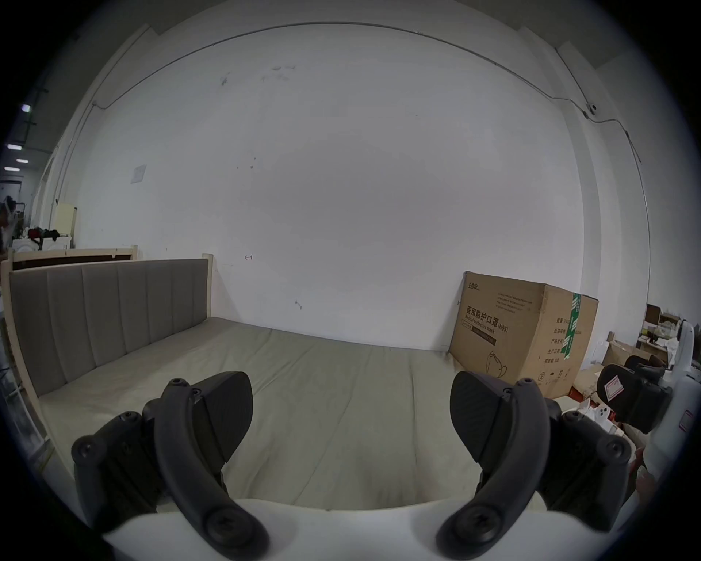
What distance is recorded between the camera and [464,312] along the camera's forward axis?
106.2cm

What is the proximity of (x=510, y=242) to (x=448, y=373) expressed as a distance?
3.094 feet

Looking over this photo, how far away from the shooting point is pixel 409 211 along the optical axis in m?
1.084

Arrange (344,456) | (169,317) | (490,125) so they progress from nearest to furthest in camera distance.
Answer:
(344,456) < (169,317) < (490,125)

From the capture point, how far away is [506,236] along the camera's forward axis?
1.093m

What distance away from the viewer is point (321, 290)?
1127mm

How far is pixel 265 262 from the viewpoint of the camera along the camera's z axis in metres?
1.109

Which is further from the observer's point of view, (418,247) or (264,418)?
(418,247)

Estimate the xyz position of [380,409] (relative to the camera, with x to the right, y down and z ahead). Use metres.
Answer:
(0.096, 0.409, 0.580)

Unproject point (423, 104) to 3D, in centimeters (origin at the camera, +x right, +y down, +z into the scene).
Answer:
(48.4, -118.0, 99.9)

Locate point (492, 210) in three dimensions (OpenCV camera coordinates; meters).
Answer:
(0.901, -0.449, 1.076)

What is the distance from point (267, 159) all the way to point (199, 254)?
0.730 m

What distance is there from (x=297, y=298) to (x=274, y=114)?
1207 mm

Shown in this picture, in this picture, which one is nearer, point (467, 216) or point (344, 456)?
point (344, 456)

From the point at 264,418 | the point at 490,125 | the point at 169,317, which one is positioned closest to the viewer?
the point at 264,418

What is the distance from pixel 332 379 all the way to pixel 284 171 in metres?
1.104

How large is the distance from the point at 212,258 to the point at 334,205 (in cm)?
80.8

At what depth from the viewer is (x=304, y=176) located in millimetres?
1060

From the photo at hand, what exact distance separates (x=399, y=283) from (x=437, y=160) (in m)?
0.787

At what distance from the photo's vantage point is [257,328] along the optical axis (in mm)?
1085

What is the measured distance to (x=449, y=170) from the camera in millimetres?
1053

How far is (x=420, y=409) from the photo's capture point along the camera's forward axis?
58.4cm

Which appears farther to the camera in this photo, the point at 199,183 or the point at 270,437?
the point at 199,183
